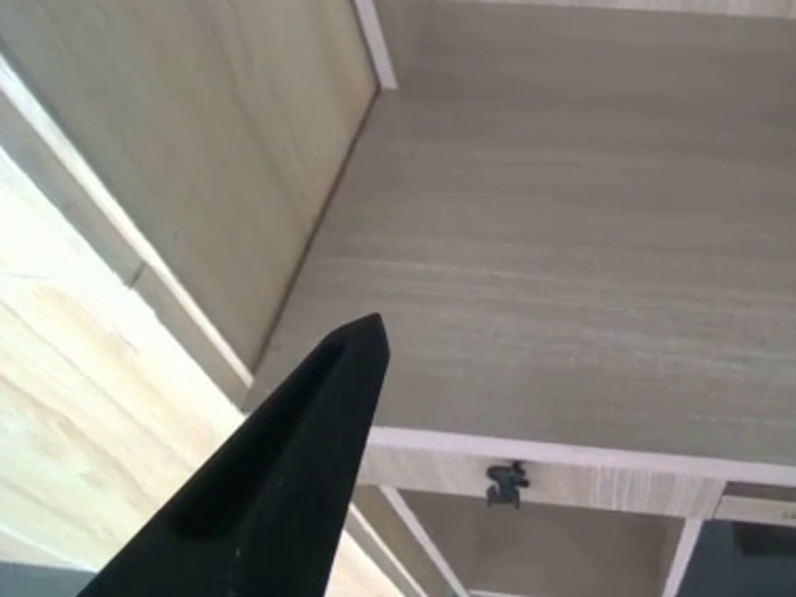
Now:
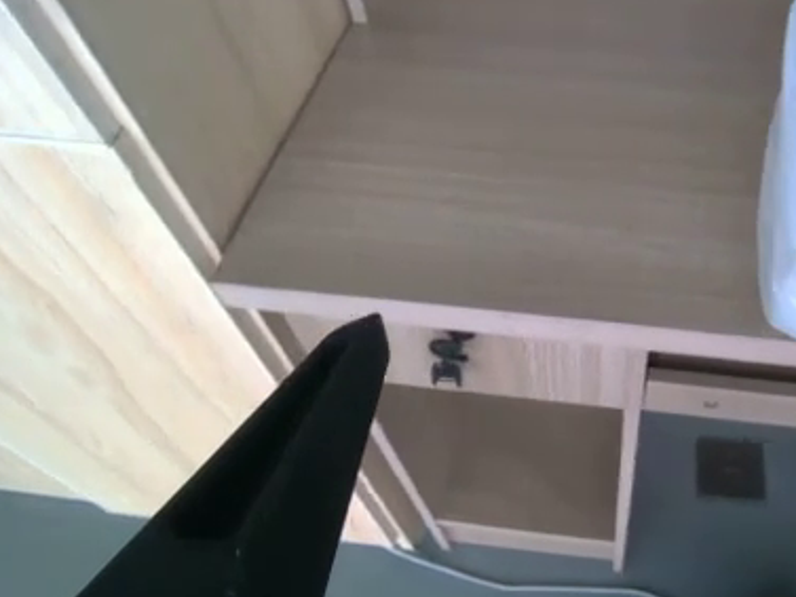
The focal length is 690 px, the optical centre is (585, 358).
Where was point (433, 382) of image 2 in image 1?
[488, 499]
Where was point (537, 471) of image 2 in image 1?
[572, 535]
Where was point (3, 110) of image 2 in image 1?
[7, 255]
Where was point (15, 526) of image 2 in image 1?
[22, 592]
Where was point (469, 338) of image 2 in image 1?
[530, 464]
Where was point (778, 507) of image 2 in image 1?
out of view
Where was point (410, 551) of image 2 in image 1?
out of view
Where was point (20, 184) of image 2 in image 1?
[27, 321]
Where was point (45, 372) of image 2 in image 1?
[55, 476]
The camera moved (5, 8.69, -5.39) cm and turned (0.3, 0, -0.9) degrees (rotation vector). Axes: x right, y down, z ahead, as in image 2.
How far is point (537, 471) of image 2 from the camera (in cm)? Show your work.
Match in image 1: (572, 535)
Lens distortion: small
Corrected for the turn = (572, 535) rotated by (-0.3, 0, 0.9) degrees = (569, 539)
Shift in y = 539 − 471 = 68 px
Pixels from centre = 539 − 358 = 181 px
Depth = (focal length × move down − pixels from centre × move ahead) ÷ shift = (690 × 8.69 − 181 × (-5.39)) ÷ 68 = (5996.1 − (-975.59)) ÷ 68 = 6971.69 ÷ 68 = 102.5 cm
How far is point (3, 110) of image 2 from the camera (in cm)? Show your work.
Match in image 1: (7, 255)
Lens distortion: too large to triangulate
Depth by eye ≈ 38.3 cm
